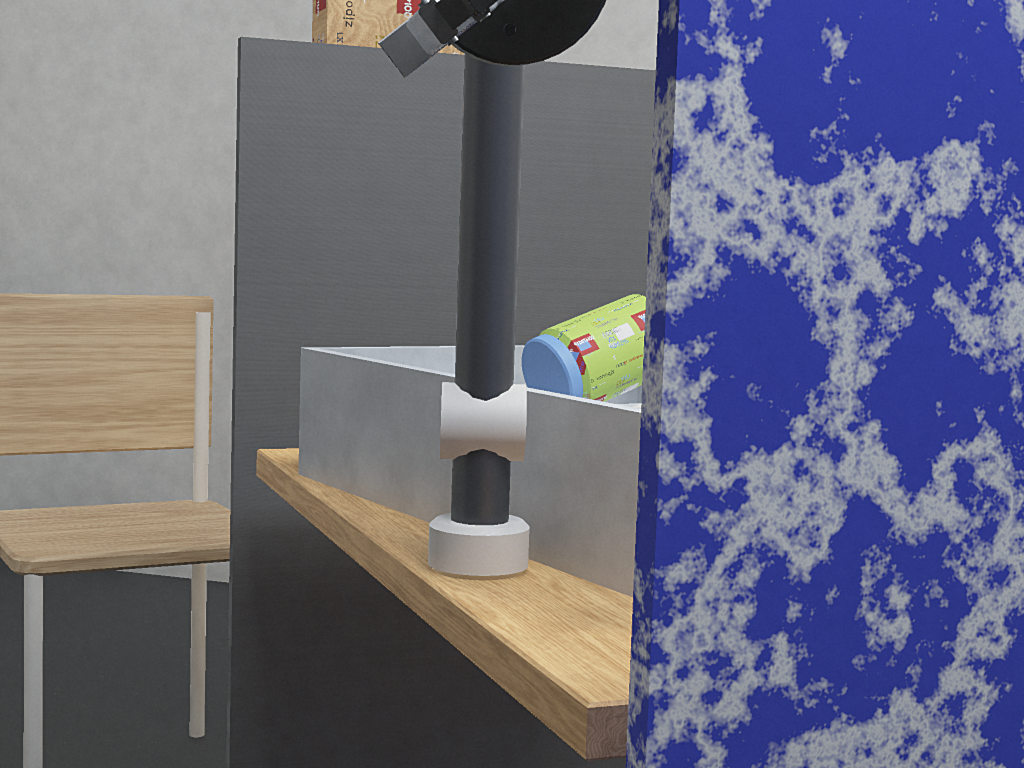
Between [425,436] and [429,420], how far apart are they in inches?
0.58

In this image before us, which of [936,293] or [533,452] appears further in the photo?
[533,452]

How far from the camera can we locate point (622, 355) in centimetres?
132.2

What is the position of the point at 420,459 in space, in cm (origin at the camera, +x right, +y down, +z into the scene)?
(-7.4, 6.1, 118.1)

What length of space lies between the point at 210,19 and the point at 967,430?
11.761 ft

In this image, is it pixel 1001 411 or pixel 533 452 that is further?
pixel 533 452

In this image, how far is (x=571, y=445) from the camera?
0.999m

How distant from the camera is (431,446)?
45.86 inches

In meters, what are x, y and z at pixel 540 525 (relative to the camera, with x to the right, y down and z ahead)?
(0.020, 0.100, 1.034)

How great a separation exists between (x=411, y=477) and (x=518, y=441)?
23.8 centimetres

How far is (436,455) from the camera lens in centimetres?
115.8

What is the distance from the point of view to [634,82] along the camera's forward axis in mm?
1729

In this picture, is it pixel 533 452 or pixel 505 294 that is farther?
pixel 533 452

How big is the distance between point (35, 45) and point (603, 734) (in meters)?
3.832

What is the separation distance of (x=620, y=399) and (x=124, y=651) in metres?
2.172

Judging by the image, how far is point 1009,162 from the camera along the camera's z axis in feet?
2.205

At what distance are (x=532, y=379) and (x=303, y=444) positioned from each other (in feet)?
0.734

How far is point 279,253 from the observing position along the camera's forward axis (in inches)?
63.13

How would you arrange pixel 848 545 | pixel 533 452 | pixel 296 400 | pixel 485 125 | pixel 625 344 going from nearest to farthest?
pixel 848 545
pixel 485 125
pixel 533 452
pixel 625 344
pixel 296 400

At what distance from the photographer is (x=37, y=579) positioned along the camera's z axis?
227.8cm

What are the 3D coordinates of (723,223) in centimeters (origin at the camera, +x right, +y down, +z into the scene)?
(9.0, -6.8, 62.4)

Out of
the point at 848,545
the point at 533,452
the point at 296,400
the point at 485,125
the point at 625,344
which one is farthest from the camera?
the point at 296,400

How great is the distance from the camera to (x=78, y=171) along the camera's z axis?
411.4 centimetres
